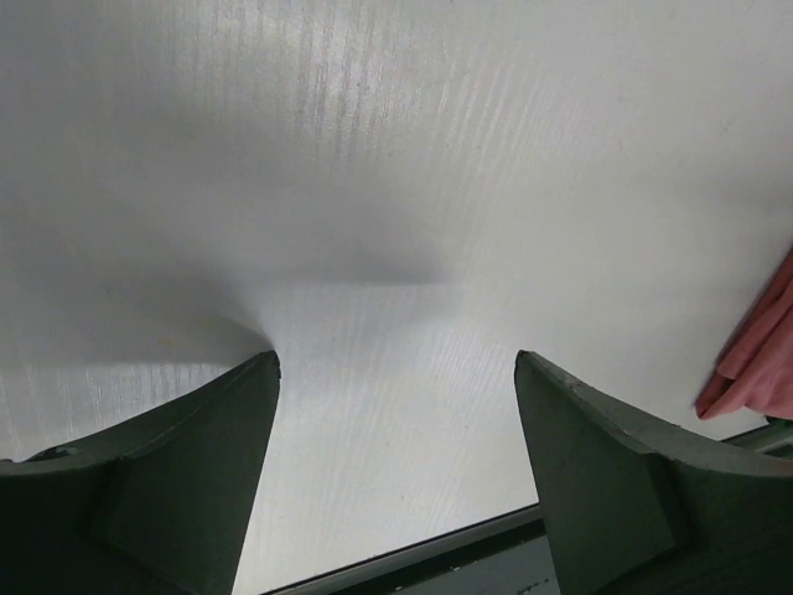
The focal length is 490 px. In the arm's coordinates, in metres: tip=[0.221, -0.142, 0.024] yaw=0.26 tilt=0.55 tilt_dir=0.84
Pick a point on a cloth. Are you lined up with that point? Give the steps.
Cloth: pixel (752, 377)
Where the gripper would land: (371, 331)
Error right in the image ≈ 0.250 m
Error up in the image ≈ -0.110 m
Image right, in the arm's axes = (cos(yaw), sin(yaw)) = (cos(0.26), sin(0.26)) = (0.966, 0.257)
Image up, in the arm's axes = (-sin(yaw), cos(yaw)) = (-0.257, 0.966)
Move = error right × image right + error up × image up = 0.250 × (0.966, 0.257) + (-0.110) × (-0.257, 0.966) = (0.270, -0.042) m
Goal = tip + move = (0.221, -0.142) + (0.270, -0.042) = (0.491, -0.184) m
Length of the move = √(0.270² + (-0.042)²) = 0.273 m
Lined up (within 0.02 m)? 0.273 ≥ 0.02, so no
